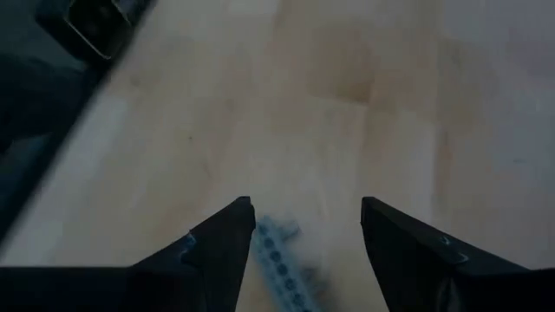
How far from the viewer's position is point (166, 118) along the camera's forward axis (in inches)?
7.51

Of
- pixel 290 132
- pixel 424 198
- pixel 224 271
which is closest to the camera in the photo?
pixel 224 271

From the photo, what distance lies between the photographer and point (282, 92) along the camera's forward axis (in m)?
0.190

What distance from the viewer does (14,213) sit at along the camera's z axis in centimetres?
17.3

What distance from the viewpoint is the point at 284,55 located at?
0.203 metres

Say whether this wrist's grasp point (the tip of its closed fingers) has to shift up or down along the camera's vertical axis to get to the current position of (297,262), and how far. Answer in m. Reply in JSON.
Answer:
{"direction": "down", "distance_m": 0.036}

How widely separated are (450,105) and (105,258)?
223mm

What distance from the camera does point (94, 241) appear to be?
6.30 inches

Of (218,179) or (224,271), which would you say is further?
(218,179)

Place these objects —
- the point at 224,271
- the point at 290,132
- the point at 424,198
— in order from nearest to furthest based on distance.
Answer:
the point at 224,271, the point at 424,198, the point at 290,132

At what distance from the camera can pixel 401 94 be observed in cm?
18.0

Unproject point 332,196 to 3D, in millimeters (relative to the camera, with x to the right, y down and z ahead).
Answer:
(30, 22, 157)

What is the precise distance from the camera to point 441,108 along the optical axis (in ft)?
0.566

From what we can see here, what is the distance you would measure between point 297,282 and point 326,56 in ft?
0.486

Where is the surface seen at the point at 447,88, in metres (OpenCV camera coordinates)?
(0.108, -0.044, 0.178)

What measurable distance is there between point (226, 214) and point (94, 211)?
12.7 cm

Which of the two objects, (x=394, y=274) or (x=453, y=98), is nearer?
(x=394, y=274)

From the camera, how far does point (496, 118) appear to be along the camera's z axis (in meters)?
0.166

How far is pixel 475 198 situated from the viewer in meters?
0.149

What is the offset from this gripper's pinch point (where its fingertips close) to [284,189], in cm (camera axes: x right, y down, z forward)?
(-0.7, 0.0, 5.2)

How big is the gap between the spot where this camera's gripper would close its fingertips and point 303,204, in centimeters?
4.9

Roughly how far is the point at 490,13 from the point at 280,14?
0.153 meters

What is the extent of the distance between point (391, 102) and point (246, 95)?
9.5 centimetres

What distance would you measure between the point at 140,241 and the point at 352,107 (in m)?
0.150

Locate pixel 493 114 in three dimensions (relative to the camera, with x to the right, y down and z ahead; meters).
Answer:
(0.130, -0.026, 0.168)

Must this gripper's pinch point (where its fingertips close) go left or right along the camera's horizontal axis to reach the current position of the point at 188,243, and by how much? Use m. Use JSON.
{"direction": "left", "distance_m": 0.032}

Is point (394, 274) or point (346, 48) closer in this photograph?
point (394, 274)
